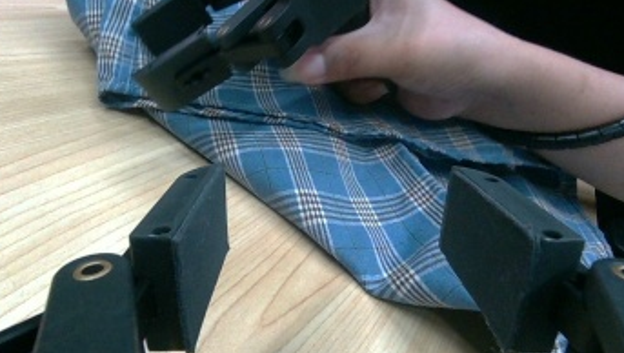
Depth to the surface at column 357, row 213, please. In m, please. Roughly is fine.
Roughly 0.19 metres
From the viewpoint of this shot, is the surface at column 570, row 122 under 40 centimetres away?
Yes
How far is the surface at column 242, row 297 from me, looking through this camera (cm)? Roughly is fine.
Roughly 15 centimetres
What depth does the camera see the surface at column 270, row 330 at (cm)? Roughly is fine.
Roughly 14 centimetres
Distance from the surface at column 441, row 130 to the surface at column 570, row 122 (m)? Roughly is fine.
Roughly 0.07 metres
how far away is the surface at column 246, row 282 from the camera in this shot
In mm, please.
Roughly 152 millimetres
